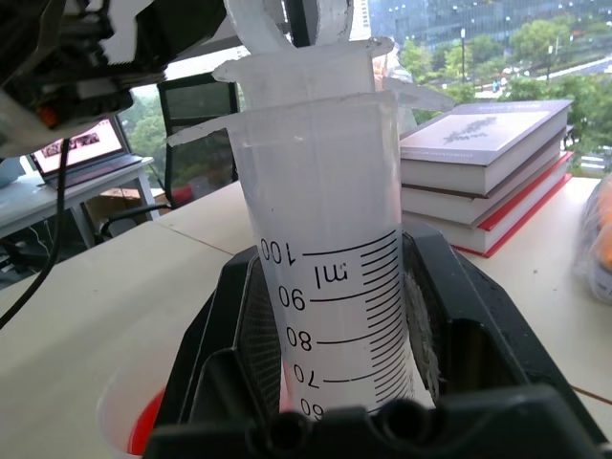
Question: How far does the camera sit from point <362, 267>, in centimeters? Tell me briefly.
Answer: Measured from the camera, point <362, 267> is 7.4 centimeters away.

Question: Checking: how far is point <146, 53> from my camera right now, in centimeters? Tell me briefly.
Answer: Point <146, 53> is at a depth of 18.8 centimeters.

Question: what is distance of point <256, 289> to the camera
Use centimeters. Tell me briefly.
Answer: Point <256, 289> appears at a camera distance of 7.9 centimeters.

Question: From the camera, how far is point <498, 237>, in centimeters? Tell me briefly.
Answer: The camera sees point <498, 237> at a depth of 40.8 centimeters.

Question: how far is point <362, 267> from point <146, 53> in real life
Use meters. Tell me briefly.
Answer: Straight-line distance, point <146, 53> to point <362, 267>: 0.176 meters.

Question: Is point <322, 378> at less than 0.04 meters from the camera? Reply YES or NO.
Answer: NO

